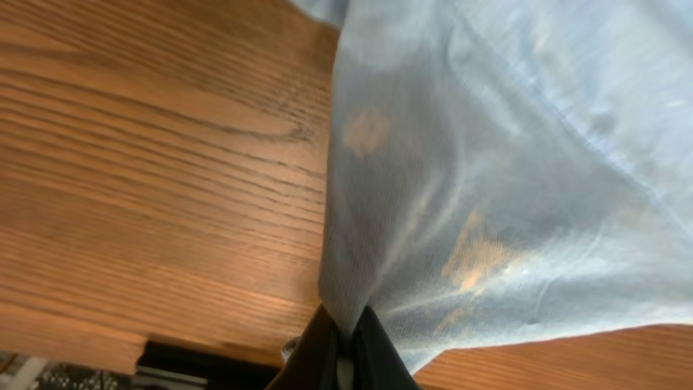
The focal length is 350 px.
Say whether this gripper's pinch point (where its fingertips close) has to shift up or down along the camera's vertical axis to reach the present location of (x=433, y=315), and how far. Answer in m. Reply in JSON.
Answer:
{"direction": "down", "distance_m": 0.037}

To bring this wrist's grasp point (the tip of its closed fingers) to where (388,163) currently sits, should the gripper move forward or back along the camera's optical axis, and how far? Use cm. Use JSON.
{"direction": "forward", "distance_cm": 5.8}

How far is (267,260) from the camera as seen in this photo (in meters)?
0.210

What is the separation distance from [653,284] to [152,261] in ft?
0.979

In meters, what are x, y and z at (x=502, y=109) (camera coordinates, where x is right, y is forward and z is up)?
(0.067, 0.151, 0.037)

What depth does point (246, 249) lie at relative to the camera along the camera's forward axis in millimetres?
205

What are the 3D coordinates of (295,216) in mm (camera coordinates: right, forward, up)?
(-29, 190, -11)

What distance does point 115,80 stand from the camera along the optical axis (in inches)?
5.92

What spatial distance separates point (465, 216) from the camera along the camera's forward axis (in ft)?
0.565

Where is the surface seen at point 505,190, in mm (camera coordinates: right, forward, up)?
(76, 169, 3)

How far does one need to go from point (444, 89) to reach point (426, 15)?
0.095ft

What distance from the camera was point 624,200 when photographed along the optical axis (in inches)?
6.93

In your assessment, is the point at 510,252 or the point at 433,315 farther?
the point at 433,315

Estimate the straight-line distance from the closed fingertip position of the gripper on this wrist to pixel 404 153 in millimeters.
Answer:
82

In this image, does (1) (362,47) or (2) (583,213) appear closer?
(1) (362,47)

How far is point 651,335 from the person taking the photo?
9.58 inches

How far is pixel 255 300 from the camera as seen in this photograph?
23.2cm

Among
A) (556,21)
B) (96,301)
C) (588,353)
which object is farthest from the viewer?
(588,353)

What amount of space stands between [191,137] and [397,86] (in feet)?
0.321

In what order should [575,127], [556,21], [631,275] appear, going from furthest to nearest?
[631,275]
[575,127]
[556,21]

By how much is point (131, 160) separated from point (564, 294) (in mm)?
251

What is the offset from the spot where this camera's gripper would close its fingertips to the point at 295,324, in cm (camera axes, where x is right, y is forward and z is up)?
(-3.6, 15.1, -5.6)

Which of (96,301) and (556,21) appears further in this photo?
(96,301)

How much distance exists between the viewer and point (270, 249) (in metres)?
0.205

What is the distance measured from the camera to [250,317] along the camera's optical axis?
0.797 feet

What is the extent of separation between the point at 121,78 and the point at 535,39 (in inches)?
6.76

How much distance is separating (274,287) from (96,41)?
0.514 ft
